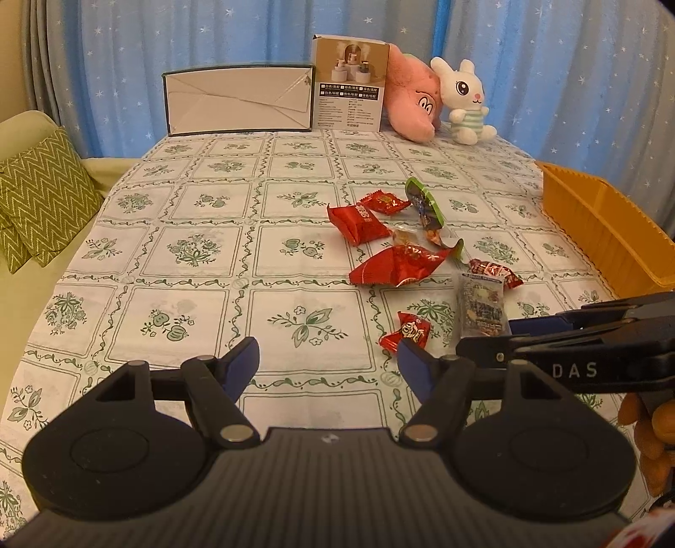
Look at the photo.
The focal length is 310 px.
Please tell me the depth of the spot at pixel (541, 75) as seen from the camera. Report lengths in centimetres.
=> About 63cm.
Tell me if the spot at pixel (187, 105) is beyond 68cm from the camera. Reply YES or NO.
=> NO
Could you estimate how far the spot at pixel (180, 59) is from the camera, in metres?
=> 0.73m or so.
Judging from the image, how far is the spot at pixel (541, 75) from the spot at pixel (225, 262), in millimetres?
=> Close to 961mm.
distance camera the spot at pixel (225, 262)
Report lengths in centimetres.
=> Depth: 26cm.
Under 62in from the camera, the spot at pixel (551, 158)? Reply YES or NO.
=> YES
